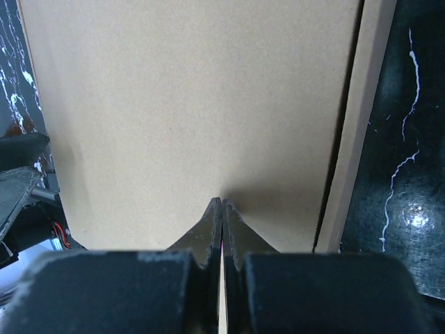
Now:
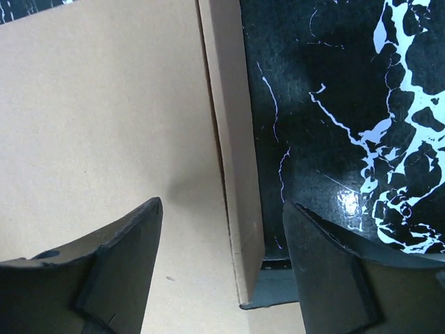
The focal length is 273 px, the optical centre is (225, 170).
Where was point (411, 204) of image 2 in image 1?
out of view
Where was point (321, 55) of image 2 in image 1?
out of view
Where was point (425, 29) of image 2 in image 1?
out of view
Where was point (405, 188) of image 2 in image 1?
out of view
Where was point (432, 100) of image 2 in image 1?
out of view
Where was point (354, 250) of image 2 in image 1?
on the gripper
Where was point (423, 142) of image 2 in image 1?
out of view
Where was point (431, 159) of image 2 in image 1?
out of view
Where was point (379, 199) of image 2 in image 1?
out of view
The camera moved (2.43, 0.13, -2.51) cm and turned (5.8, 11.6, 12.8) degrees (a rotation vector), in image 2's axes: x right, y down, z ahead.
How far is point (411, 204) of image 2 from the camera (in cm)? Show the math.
In image 1: out of view, so can't triangulate
Estimated depth ~ 17.1 cm
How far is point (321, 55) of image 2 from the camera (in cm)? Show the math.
In image 1: out of view, so can't triangulate
Estimated depth ~ 16.3 cm
